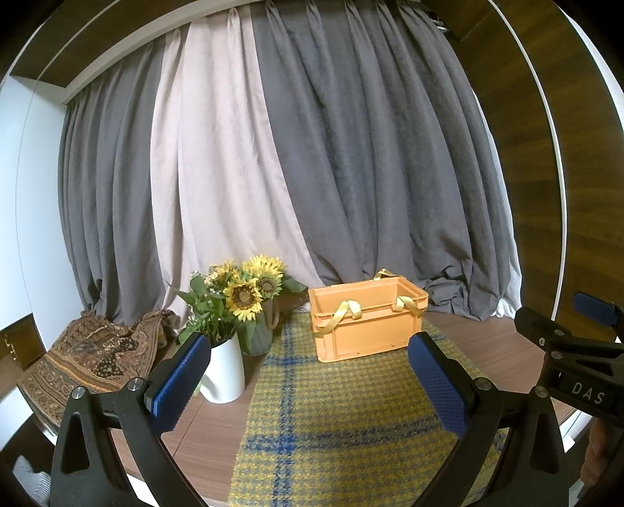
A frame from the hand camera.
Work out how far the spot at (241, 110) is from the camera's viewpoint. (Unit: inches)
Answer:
23.7 inches
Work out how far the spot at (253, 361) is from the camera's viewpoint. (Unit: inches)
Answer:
24.0 inches
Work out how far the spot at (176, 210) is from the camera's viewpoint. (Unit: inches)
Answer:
27.0 inches
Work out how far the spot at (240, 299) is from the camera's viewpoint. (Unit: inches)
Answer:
21.1 inches
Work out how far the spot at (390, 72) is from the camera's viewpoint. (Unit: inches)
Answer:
22.4 inches
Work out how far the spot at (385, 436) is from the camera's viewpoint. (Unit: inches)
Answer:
12.4 inches
